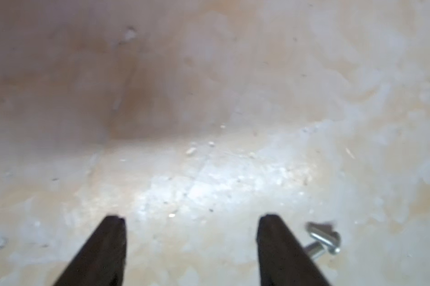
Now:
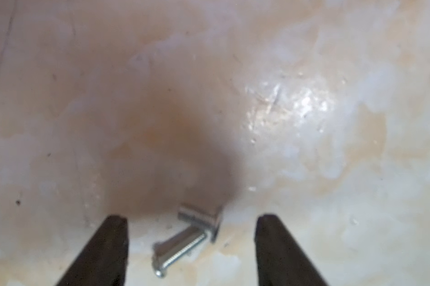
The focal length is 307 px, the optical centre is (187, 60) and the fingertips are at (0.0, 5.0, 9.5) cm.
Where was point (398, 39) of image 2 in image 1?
out of view
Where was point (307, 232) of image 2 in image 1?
[381, 258]
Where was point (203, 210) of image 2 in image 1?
[326, 233]
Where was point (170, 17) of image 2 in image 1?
[326, 109]
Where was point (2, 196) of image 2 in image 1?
[202, 205]
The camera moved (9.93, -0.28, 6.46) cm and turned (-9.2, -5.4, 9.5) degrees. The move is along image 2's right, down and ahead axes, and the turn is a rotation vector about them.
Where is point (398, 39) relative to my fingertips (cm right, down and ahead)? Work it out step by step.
In image 1: out of view, so can't triangulate
Depth by eye: about 10.3 cm
Right of the camera = (x - centre x) * depth / focal length = (398 - 187) * 10.3 / 307 = 7.1 cm
Down from the camera = (y - centre y) * depth / focal length = (39 - 60) * 10.3 / 307 = -0.7 cm
Offset = (right, down, depth) - fingertips = (7.1, -0.7, 10.3) - (0.0, 5.0, 9.5) = (7.1, -5.7, 0.8) cm
If I closed now, would that point be between the fingertips? no
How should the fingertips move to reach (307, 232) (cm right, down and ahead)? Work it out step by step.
In image 1: (381, 258)
Lens distortion: small
Corrected for the turn = (381, 258) rotated by (9.2, 5.4, -9.5) degrees = (433, 170)
Parallax in x = 433 - 307 = 126 px
Pixels from centre = 433 - 187 = 246 px
Depth = (focal length * move right - pixels from centre * move ahead) / parallax = (307 * 9.93 - 246 * 6.46) / 126 = (3048.51 - 1589.16) / 126 = 1459.35 / 126 = 11.6 cm
Right of the camera: about 4.6 cm
Down from the camera: about 6.1 cm
Offset = (right, down, depth) - fingertips = (4.6, 6.1, 11.6) - (0.0, 5.0, 9.5) = (4.6, 1.1, 2.1) cm
If I closed now, would that point be between the fingertips? no
